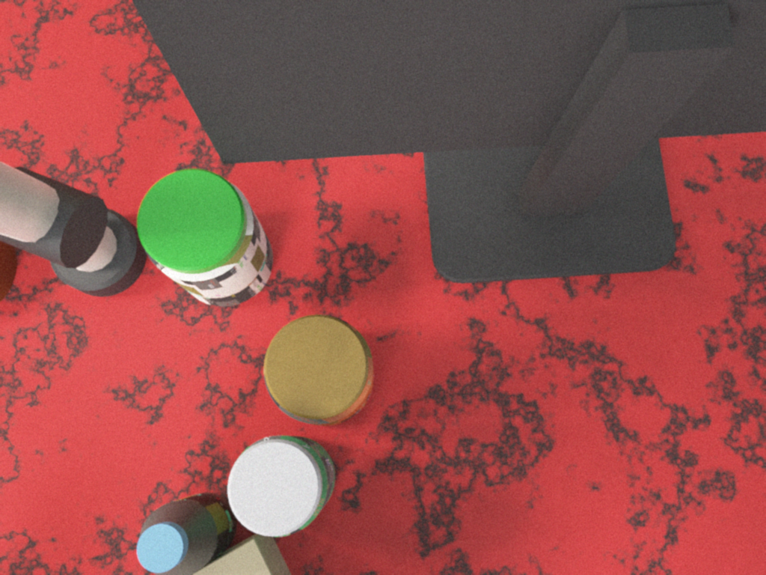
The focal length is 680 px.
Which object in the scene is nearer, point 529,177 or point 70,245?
point 70,245

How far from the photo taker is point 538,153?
24.64 inches

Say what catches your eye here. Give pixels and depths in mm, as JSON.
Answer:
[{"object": "jar", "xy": [319, 370], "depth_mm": 492}, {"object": "monitor", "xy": [483, 98], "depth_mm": 441}]

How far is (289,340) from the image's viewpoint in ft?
1.630

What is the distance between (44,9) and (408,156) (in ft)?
1.269

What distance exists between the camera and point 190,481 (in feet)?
1.870

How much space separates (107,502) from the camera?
0.566 m

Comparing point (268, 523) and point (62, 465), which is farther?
point (62, 465)

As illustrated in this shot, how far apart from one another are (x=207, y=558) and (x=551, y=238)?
384mm

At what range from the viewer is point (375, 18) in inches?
13.74

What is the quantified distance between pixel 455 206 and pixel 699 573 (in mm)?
369

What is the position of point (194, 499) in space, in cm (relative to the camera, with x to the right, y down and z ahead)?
(-14.0, 15.8, 50.6)

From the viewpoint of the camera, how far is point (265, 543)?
20.57 inches

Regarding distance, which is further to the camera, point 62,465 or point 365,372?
point 62,465

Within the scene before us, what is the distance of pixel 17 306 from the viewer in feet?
1.971

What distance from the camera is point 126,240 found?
578 mm

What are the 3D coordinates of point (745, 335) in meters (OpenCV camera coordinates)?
(0.321, 0.042, 0.601)

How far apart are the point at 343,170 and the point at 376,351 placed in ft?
0.563
